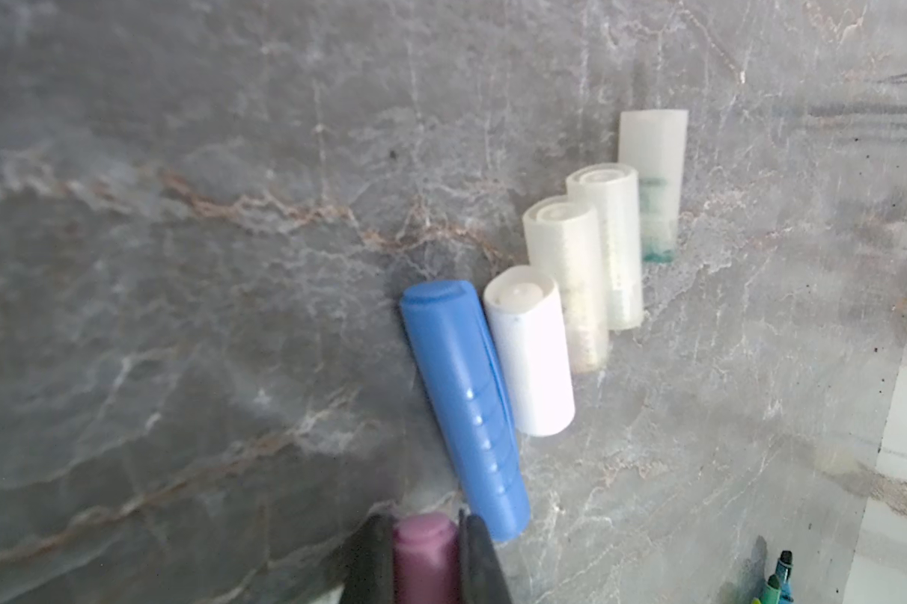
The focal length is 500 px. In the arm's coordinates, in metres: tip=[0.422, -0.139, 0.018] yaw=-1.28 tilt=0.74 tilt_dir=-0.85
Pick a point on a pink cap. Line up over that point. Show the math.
Pink cap: pixel (423, 593)
Where the gripper would land: (394, 517)
Gap right in the picture ≈ -0.013 m, after correcting for the viewing angle (in raw pixels, the point is right of the landing spot)
Gap up in the picture ≈ 0.009 m, after correcting for the viewing angle (in raw pixels, the point is below the landing spot)
Picture right, in the arm's axes = (cos(yaw), sin(yaw)) = (cos(-1.28), sin(-1.28)) = (0.287, -0.958)
Picture up, in the arm's axes = (-sin(yaw), cos(yaw)) = (0.958, 0.287)
Move = gap right × picture right + gap up × picture up = -0.013 × (0.287, -0.958) + 0.009 × (0.958, 0.287) = (0.005, 0.015) m
New position = tip + move = (0.422, -0.139) + (0.005, 0.015) = (0.427, -0.124) m
Length of the move = √(0.005² + 0.015²) = 0.016 m
Lined up before the move (within 0.02 m)? 0.016 < 0.02, so yes
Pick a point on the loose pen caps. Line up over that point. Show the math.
Loose pen caps: pixel (562, 275)
Where the gripper would land: (394, 517)
Gap right in the picture ≈ 0.036 m
Gap up in the picture ≈ 0.044 m
Picture right, in the arm's axes = (cos(yaw), sin(yaw)) = (cos(-1.28), sin(-1.28)) = (0.287, -0.958)
Picture up, in the arm's axes = (-sin(yaw), cos(yaw)) = (0.958, 0.287)
Move = gap right × picture right + gap up × picture up = 0.036 × (0.287, -0.958) + 0.044 × (0.958, 0.287) = (0.052, -0.022) m
New position = tip + move = (0.422, -0.139) + (0.052, -0.022) = (0.474, -0.161) m
Length of the move = √(0.052² + (-0.022)²) = 0.056 m
Lined up before the move (within 0.02 m)? 0.056 ≥ 0.02, so no
